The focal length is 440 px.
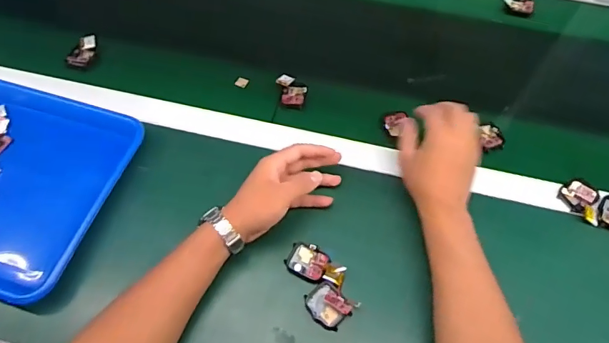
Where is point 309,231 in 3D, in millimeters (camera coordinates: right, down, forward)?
(5, 70, 507)

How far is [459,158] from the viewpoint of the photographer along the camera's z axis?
477 millimetres

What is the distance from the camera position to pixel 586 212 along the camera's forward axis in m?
0.522

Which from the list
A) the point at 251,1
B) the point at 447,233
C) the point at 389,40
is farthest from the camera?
the point at 389,40

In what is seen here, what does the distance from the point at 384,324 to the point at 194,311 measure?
19.8 centimetres

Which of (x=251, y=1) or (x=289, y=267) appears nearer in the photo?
(x=289, y=267)

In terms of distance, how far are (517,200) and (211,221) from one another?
38.2 cm

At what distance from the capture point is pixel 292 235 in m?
0.504

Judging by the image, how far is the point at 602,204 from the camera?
1.730ft

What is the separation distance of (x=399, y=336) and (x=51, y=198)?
1.516ft

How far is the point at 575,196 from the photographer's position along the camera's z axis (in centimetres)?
53.6

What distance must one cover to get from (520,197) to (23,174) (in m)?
0.633

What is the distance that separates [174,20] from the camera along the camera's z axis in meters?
0.690

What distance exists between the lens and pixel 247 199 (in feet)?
1.537

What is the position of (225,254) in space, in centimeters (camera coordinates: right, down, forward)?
(-8.3, 8.8, 45.9)

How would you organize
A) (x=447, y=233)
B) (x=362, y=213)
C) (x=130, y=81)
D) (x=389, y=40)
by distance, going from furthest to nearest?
(x=389, y=40)
(x=130, y=81)
(x=362, y=213)
(x=447, y=233)

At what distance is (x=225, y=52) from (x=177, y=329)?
0.479m

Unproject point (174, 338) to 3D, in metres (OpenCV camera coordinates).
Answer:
(-0.129, 0.165, 0.432)

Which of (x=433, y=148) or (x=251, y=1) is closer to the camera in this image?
(x=433, y=148)

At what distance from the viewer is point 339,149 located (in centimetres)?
54.9

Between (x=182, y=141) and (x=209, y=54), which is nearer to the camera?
(x=182, y=141)

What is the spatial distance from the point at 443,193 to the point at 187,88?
0.463m

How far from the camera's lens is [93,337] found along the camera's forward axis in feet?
1.284
